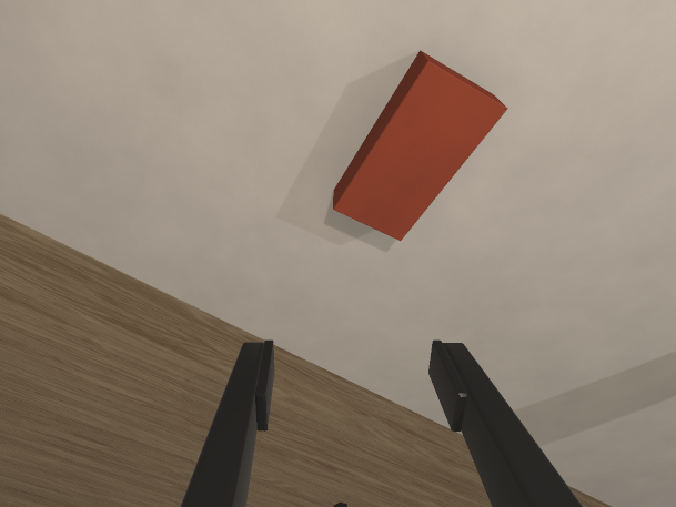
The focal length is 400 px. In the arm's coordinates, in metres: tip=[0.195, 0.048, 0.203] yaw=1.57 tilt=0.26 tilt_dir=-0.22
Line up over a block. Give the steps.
Block: at (415, 146)
Spot straight below the gripper: (344, 90)
Offset right in the image ≈ 0.048 m
Offset up in the image ≈ -0.027 m
Image right, in the arm's axes = (cos(yaw), sin(yaw)) = (cos(1.57), sin(1.57)) = (0.001, 1.000)
Image up, in the arm's axes = (-sin(yaw), cos(yaw)) = (-1.000, 0.001)
Move = offset right × image right + offset up × image up = 0.048 × (0.001, 1.000) + (-0.027) × (-1.000, 0.001) = (0.027, 0.048) m
New position = tip + move = (0.195, 0.048) + (0.027, 0.048) = (0.222, 0.096) m
Distance to move = √(0.027² + 0.048²) = 0.055 m
Lined up before moving (within 0.02 m)? 0.055 ≥ 0.02, so no
